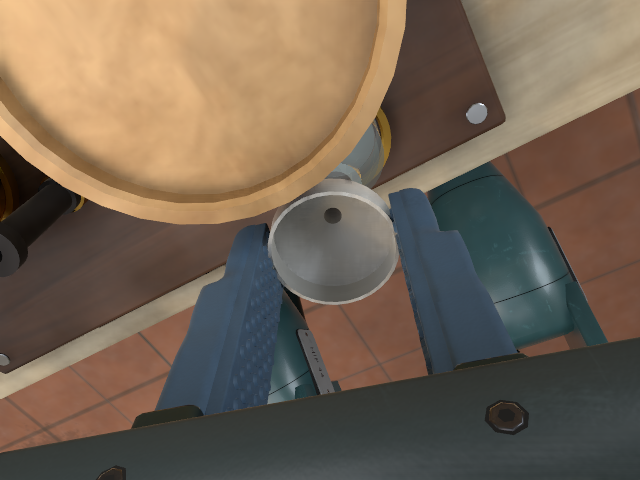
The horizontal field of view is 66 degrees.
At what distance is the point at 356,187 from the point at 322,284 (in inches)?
1.45

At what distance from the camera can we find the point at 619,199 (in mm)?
1074

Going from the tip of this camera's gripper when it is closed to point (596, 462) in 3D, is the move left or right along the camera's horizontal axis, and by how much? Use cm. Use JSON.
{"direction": "right", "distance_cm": 2.3}

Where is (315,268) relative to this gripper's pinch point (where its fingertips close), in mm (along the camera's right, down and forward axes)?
(-6, 11, 5)

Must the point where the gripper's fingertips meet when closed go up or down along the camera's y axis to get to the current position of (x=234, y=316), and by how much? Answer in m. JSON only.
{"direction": "down", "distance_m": 0.019}

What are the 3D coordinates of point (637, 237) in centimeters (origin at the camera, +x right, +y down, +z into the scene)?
(72.7, -0.6, 112.0)

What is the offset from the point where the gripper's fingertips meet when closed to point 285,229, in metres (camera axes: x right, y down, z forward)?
(-0.015, -0.002, -0.002)

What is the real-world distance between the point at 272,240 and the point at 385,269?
0.035 m

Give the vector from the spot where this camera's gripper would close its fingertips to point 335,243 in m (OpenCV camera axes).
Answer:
(0.001, 0.003, 0.008)

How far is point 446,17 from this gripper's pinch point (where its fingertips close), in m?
0.119

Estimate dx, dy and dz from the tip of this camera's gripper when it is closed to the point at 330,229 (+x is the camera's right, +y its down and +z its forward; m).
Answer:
(-0.001, -0.002, 0.009)

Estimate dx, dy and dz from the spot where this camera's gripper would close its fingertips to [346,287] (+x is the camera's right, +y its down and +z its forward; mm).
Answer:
(4, 17, 3)

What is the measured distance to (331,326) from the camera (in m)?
1.264

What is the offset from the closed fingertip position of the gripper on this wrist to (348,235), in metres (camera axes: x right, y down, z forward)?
(0.005, 0.000, 0.007)

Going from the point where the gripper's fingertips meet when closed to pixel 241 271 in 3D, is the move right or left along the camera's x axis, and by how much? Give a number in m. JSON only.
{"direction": "left", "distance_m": 0.025}

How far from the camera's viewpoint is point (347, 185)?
13.6 cm

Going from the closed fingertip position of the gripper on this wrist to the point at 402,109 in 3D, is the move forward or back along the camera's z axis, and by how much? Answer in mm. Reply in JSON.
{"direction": "forward", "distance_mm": 75}

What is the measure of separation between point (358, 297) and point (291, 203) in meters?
0.037

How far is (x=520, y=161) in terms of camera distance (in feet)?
3.393

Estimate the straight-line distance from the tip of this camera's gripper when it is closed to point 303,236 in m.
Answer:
0.011
